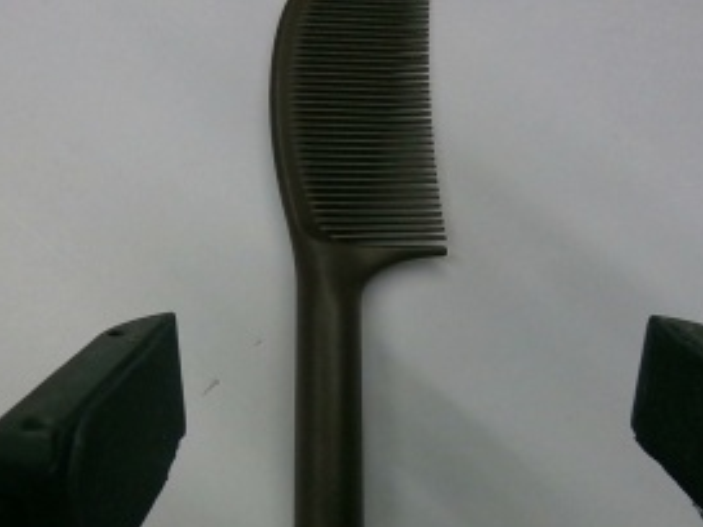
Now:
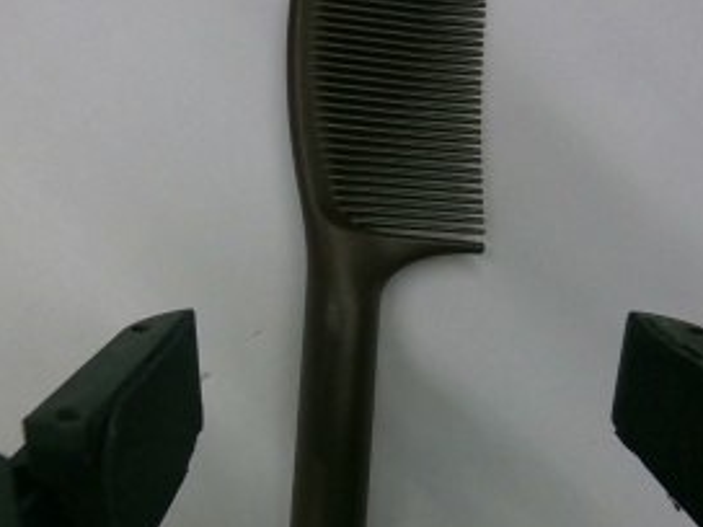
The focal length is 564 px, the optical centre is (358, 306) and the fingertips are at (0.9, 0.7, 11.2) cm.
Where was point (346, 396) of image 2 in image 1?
[335, 397]
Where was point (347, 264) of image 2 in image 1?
[328, 270]
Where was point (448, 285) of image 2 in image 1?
[419, 286]
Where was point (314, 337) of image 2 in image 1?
[303, 343]
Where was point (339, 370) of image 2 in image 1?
[327, 372]
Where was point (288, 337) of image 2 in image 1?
[282, 342]
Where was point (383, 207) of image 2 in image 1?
[354, 216]
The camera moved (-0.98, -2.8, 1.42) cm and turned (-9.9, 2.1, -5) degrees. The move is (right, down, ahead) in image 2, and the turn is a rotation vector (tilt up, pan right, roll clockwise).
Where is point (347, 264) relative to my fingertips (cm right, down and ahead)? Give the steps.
Match in image 1: (328, 270)
Lens distortion: small
Corrected for the turn = (328, 270) rotated by (9.9, -2.1, 5) degrees = (314, 166)
Disparity in y = 166 - 264 = -98 px
Pixels from centre = 166 - 306 = -140 px
Depth = (focal length × move down - pixels from centre × move ahead) / disparity = (564 × (-2.8) - (-140) × 1.42) / (-98) = (-1579.2 - (-198.8)) / (-98) = -1380.4 / (-98) = 14.1 cm
Right of the camera = (x - centre x) × depth / focal length = (347 - 358) × 14.1 / 564 = -0.3 cm
Down from the camera = (y - centre y) × depth / focal length = (264 - 306) × 14.1 / 564 = -1.0 cm
Offset = (right, down, depth) - fingertips = (-0.3, -1.0, 14.1) - (0.9, 0.7, 11.2) = (-1.2, -1.7, 2.9) cm
Between the fingers? no
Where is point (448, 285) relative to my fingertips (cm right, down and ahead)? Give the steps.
Match in image 1: (419, 286)
Lens distortion: small
Corrected for the turn = (419, 286) rotated by (9.9, -2.1, 5) degrees = (405, 192)
Disparity in y = 192 - 285 = -93 px
Pixels from centre = 192 - 306 = -114 px
Depth = (focal length × move down - pixels from centre × move ahead) / disparity = (564 × (-2.8) - (-114) × 1.42) / (-93) = (-1579.2 - (-161.88)) / (-93) = -1417.32 / (-93) = 15.2 cm
Right of the camera = (x - centre x) × depth / focal length = (448 - 358) × 15.2 / 564 = 2.4 cm
Down from the camera = (y - centre y) × depth / focal length = (285 - 306) × 15.2 / 564 = -0.6 cm
Offset = (right, down, depth) - fingertips = (2.4, -0.6, 15.2) - (0.9, 0.7, 11.2) = (1.5, -1.3, 4.0) cm
Between the fingers? no
